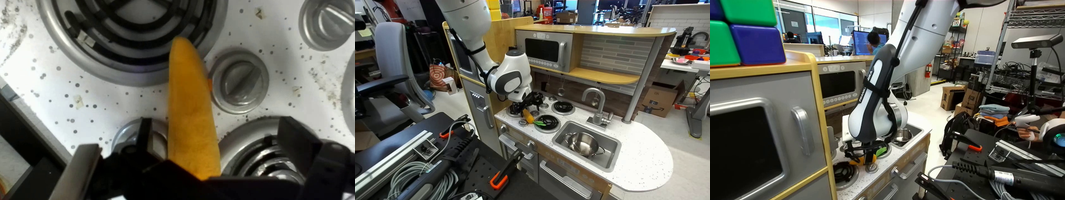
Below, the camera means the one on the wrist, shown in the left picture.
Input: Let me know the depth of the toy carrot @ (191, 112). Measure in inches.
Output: 6.0 in
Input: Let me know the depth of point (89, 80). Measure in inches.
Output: 6.8 in
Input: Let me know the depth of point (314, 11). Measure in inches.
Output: 7.6 in
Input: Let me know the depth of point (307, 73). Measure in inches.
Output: 8.4 in
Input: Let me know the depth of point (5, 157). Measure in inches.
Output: 28.0 in
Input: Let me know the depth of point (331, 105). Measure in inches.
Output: 8.9 in
